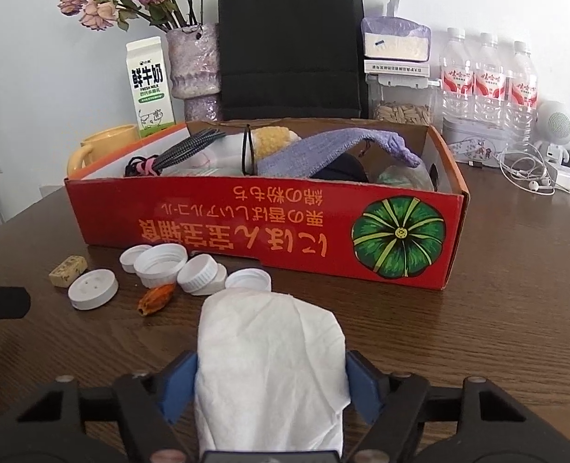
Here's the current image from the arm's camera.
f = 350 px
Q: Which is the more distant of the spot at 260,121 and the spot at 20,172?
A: The spot at 20,172, I'd say.
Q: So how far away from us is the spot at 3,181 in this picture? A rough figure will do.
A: Roughly 1241 millimeters from the viewpoint.
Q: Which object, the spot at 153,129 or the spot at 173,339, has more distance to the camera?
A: The spot at 153,129 is more distant.
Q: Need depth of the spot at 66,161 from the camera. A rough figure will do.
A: It's 1018 millimeters away.
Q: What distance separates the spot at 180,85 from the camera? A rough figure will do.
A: The depth is 615 millimeters.
